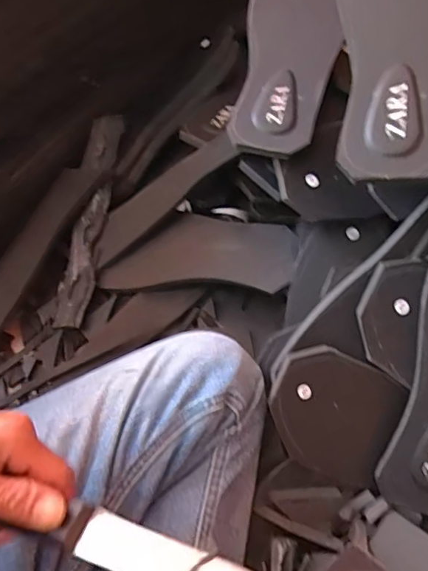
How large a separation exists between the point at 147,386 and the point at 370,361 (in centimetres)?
18.5

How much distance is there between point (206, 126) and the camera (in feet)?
1.925

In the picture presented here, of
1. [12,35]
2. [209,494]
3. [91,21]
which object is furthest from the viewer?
[91,21]

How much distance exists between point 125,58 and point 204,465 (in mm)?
496

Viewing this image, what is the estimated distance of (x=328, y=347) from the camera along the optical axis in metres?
0.428

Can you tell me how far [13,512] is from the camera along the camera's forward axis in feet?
0.956

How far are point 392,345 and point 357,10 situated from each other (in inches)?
10.87

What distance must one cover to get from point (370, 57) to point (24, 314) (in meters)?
0.435

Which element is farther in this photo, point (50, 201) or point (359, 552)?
point (50, 201)

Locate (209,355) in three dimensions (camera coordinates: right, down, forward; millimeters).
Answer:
(-3, 58, 419)

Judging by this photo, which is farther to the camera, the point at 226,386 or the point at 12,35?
the point at 12,35

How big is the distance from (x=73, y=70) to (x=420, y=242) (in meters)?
0.429

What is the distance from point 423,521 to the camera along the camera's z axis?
1.410ft

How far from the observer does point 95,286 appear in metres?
0.572

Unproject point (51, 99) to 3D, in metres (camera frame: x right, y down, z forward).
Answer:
(-0.182, -0.210, 0.595)

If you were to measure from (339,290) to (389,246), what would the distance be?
5.6cm

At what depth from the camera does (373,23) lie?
40.9cm

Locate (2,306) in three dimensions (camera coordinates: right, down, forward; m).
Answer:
(-0.235, 0.024, 0.589)

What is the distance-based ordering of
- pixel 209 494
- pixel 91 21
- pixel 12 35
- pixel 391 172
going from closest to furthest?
pixel 391 172 < pixel 209 494 < pixel 12 35 < pixel 91 21

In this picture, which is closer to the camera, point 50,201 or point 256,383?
point 256,383

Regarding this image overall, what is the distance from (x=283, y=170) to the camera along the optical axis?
46.7 cm

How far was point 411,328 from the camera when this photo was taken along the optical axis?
0.418 m

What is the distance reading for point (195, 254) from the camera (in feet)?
1.825
